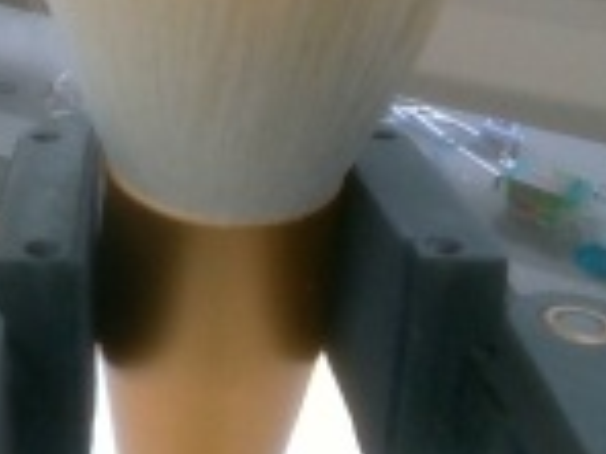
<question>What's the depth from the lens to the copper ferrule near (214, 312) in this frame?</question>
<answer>3.5 in.</answer>
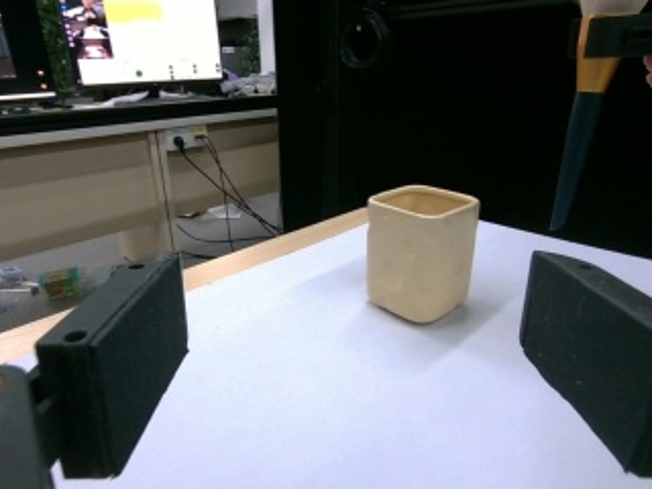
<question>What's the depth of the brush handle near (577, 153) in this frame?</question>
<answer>12.0 in.</answer>
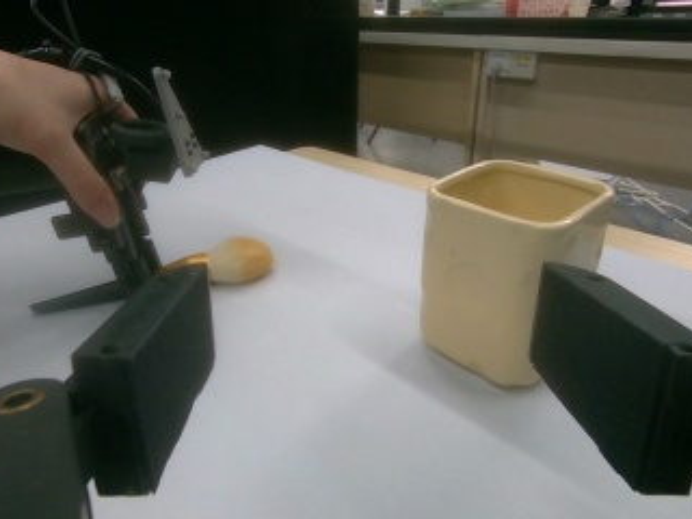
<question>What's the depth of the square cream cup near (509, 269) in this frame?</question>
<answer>9.4 in.</answer>
